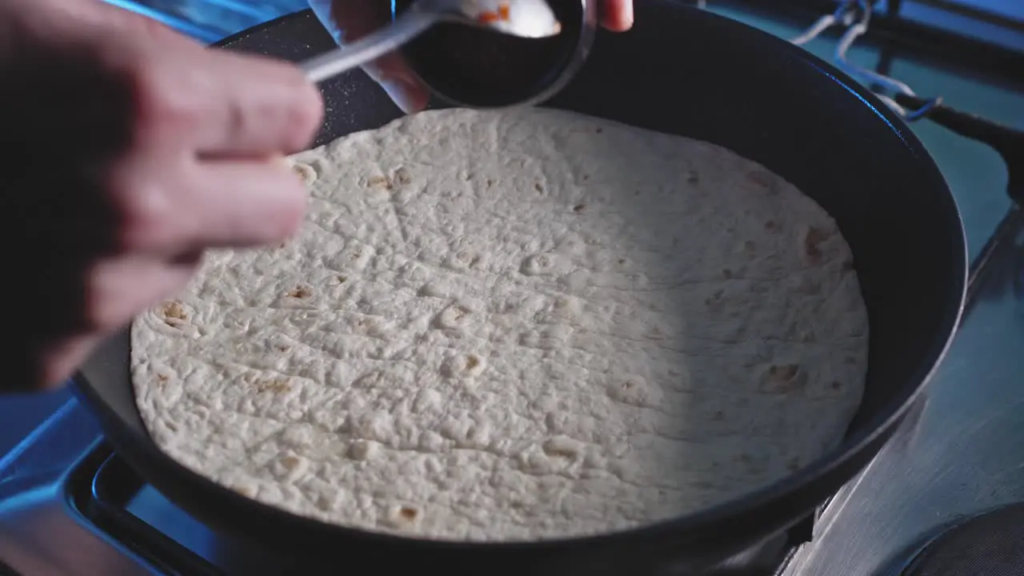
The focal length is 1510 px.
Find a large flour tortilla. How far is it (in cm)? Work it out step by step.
Location: (516, 335)
Endpoints: (132, 366), (859, 305)
Size in pixels = sqrt((859 - 132)^2 + (366 - 305)^2) = 730 px
True size ≈ 24.5 cm
Depth = focal length * true size / size in pixels = 1510 * 24.5 / 730 = 50.7 cm
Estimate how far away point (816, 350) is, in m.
0.495
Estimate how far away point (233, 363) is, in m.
0.502
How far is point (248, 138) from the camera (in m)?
0.317
